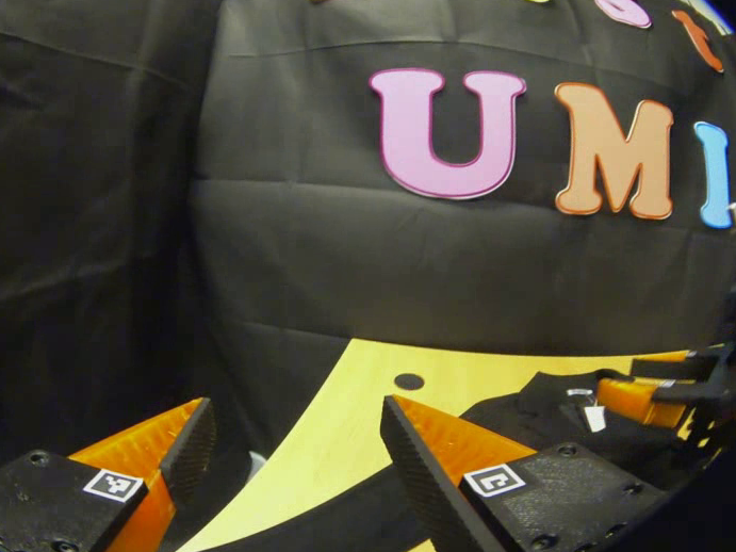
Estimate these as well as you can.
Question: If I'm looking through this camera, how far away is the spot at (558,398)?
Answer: About 0.448 m.

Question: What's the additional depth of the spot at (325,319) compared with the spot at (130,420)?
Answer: About 0.282 m.

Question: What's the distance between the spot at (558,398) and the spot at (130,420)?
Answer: About 0.710 m.

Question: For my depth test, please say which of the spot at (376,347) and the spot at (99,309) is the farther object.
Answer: The spot at (376,347).

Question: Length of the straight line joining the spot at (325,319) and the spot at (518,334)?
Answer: About 0.418 m.

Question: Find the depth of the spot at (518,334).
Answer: About 0.663 m.

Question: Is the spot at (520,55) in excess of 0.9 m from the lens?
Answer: No.

